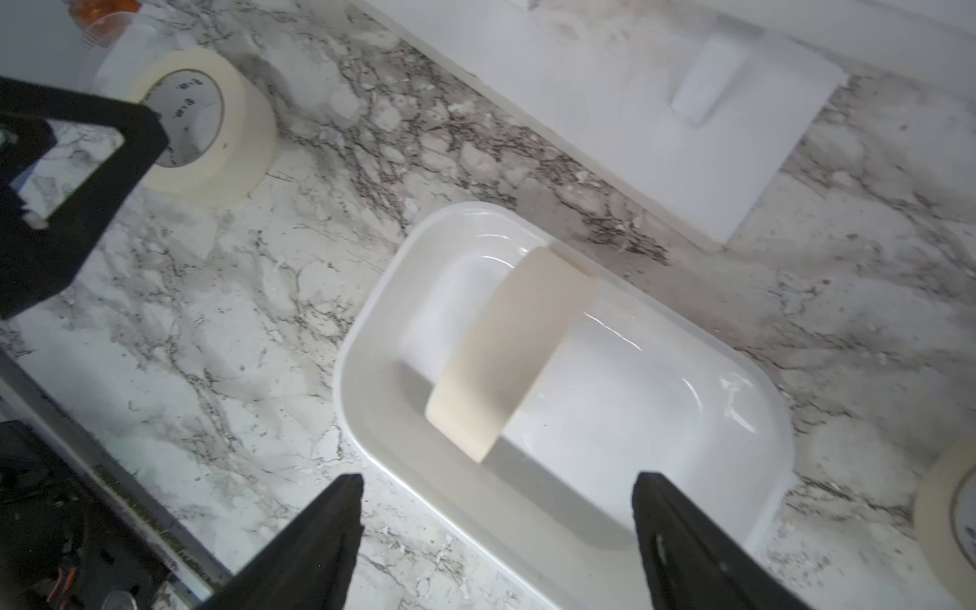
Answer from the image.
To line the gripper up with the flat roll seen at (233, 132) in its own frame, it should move 20.5 cm left and 8.0 cm up.
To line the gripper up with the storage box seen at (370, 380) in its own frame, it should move 8.9 cm left and 6.3 cm down.
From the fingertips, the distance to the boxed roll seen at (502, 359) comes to 6.0 cm.
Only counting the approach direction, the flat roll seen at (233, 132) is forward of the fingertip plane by 22.7 cm.
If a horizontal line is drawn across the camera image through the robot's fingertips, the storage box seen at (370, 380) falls above it.
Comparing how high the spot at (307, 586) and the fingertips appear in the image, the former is lower.
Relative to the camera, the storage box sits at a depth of 23.8 cm.
